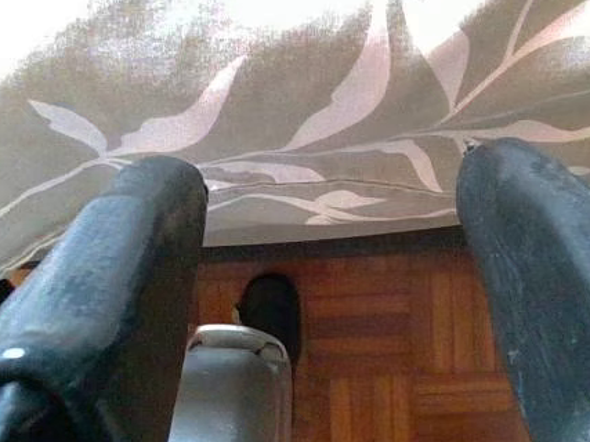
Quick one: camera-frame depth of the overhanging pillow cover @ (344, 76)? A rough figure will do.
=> ~15 cm
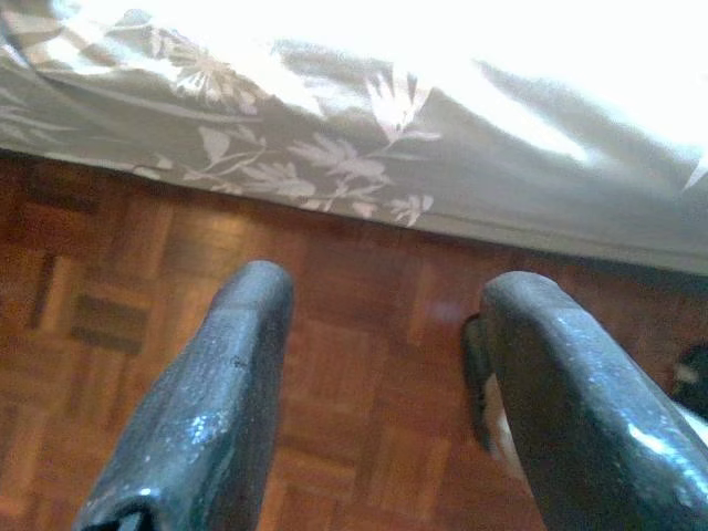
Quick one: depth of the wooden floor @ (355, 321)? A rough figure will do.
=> ~69 cm
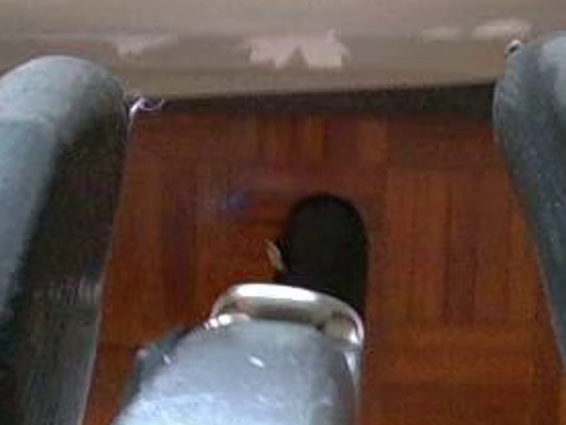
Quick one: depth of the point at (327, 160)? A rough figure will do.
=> ~69 cm
